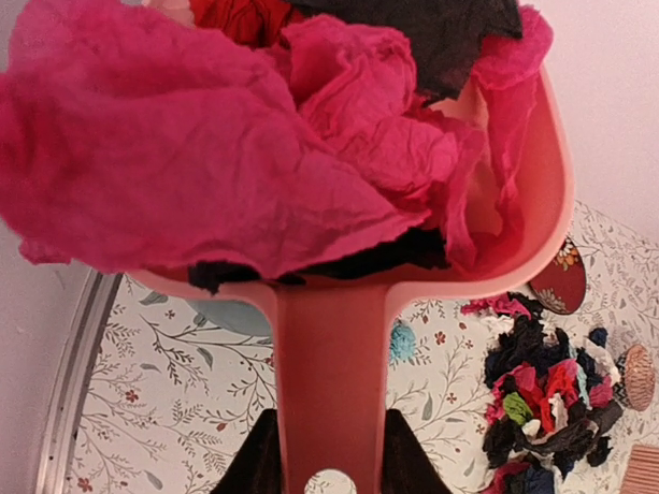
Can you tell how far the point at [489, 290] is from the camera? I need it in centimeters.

7.9

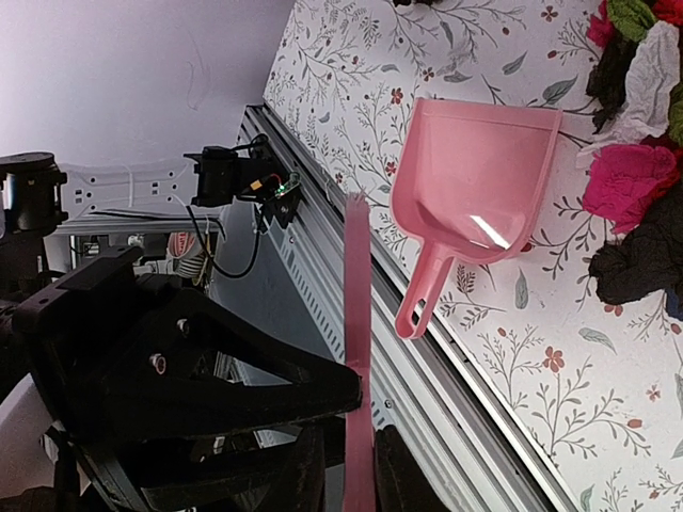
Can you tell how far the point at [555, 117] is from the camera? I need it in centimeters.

21.1

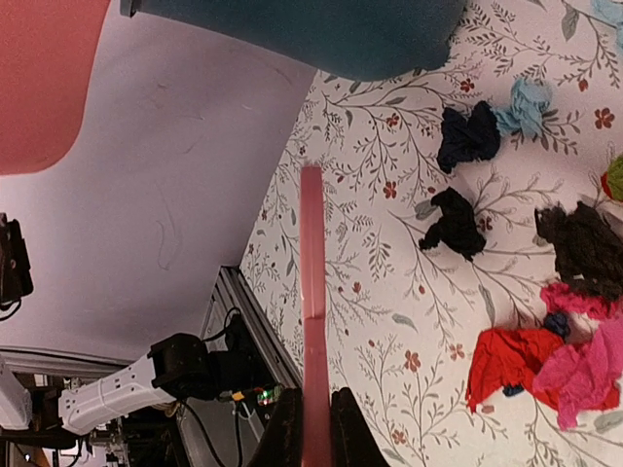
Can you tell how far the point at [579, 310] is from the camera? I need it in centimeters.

15.7

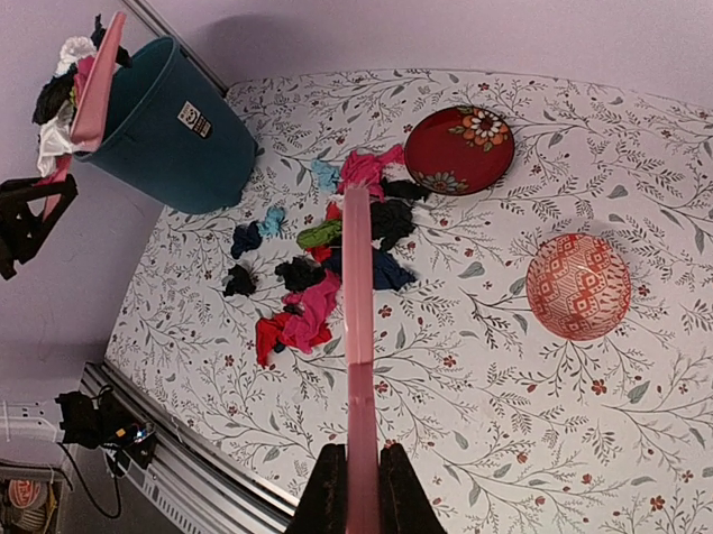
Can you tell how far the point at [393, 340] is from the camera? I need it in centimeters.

46.8

